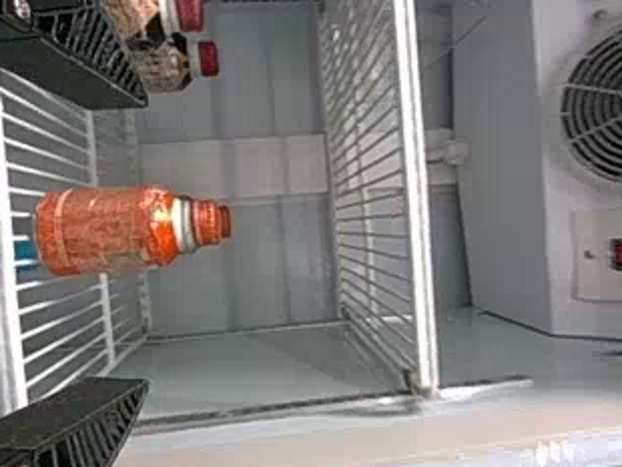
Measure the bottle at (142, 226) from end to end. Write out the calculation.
Actual size: about 13.4 cm
Endpoints: (36, 234), (222, 221)
Size in pixels = sqrt((222 - 36)^2 + (234 - 221)^2) = 186 px
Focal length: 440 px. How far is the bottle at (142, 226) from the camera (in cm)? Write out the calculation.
Depth = focal length * actual size / size in pixels = 440 * 13.4 / 186 = 31.7 cm
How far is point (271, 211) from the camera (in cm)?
63.7
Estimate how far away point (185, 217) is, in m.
0.34
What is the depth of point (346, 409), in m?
0.34
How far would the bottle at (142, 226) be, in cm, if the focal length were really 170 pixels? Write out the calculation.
Depth = focal length * actual size / size in pixels = 170 * 13.4 / 186 = 12.2 cm
